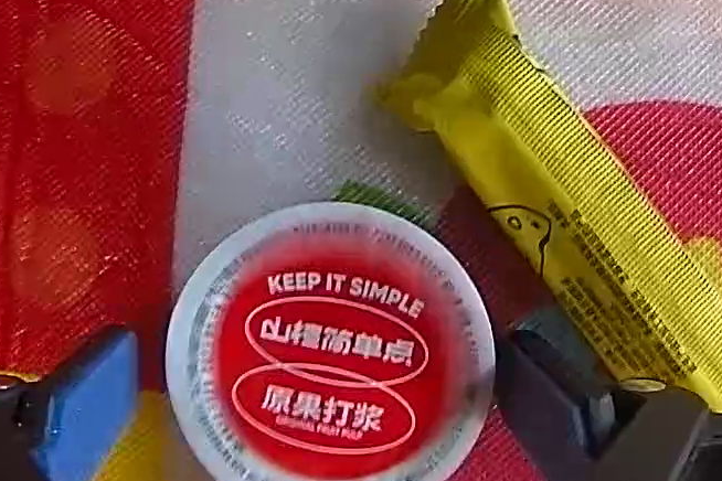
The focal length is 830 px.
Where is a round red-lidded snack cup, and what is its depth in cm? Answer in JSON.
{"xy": [335, 363], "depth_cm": 12.9}
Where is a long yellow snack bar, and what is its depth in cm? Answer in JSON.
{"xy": [567, 207], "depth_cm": 14.4}
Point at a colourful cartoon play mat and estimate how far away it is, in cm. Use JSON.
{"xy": [39, 109], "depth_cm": 18.0}
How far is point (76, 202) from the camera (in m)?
0.18
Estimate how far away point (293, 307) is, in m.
0.13
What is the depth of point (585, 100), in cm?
16.8
